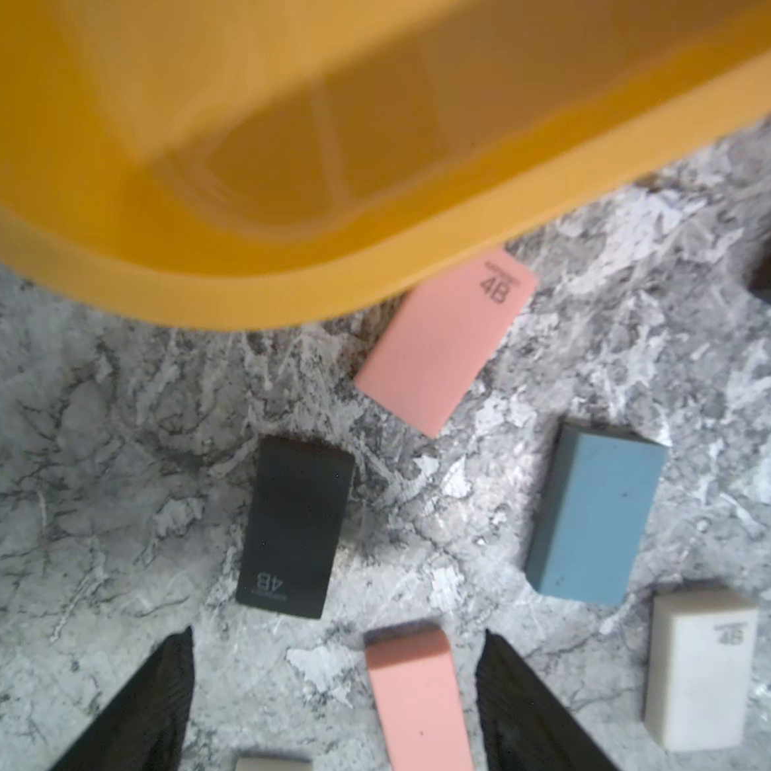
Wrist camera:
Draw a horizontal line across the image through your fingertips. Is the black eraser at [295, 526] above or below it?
above
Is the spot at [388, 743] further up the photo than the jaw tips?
no
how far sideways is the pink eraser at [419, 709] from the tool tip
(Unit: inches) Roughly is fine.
right by 1 in
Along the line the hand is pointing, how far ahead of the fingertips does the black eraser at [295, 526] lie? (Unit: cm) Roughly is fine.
around 3 cm
